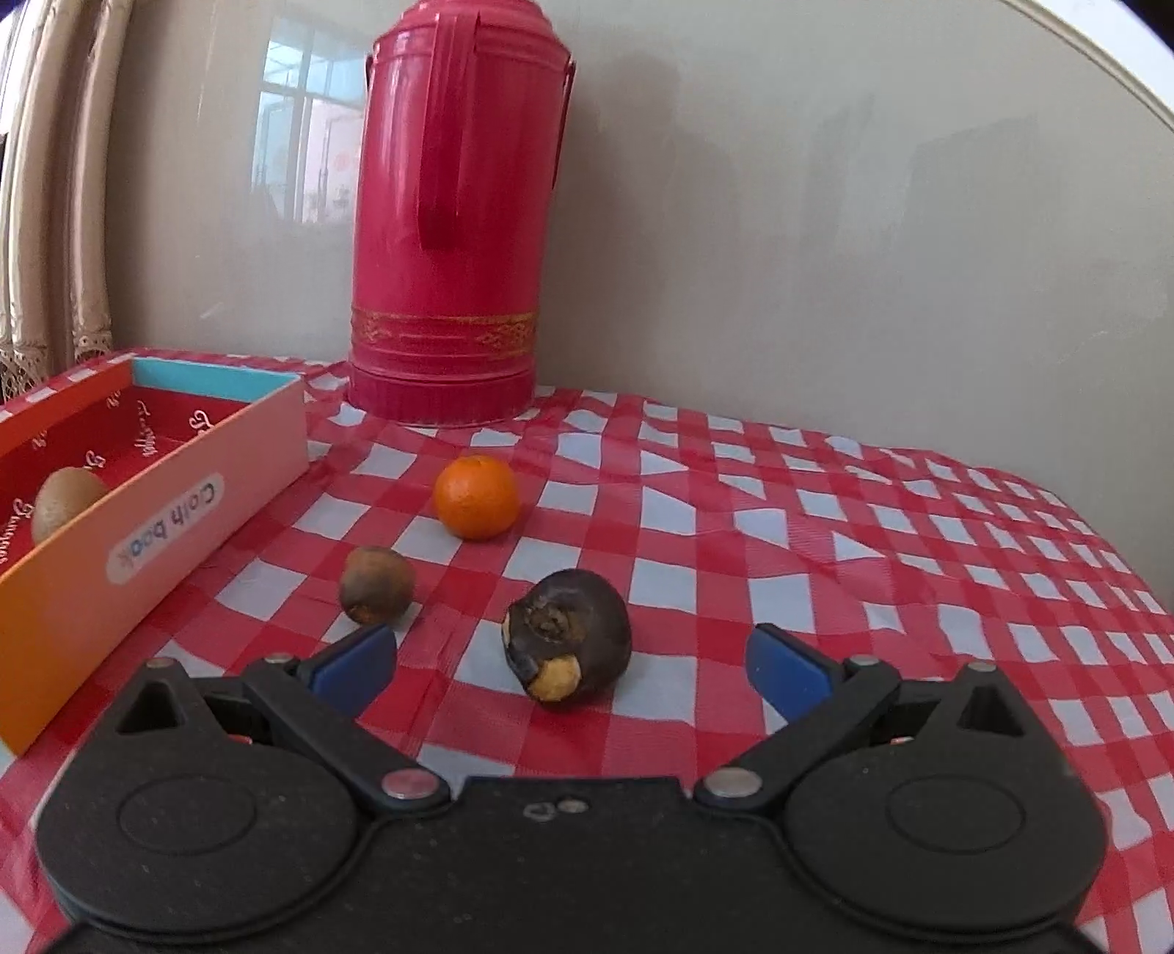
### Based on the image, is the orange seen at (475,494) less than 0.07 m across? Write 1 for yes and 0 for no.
1

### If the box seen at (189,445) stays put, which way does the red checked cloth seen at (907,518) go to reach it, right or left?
Left.

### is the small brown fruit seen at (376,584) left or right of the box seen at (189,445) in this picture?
Right.

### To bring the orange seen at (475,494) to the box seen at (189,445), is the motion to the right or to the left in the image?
Left.

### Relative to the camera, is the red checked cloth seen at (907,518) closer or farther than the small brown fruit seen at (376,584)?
Farther.

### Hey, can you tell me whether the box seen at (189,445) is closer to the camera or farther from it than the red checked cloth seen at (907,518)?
Closer.

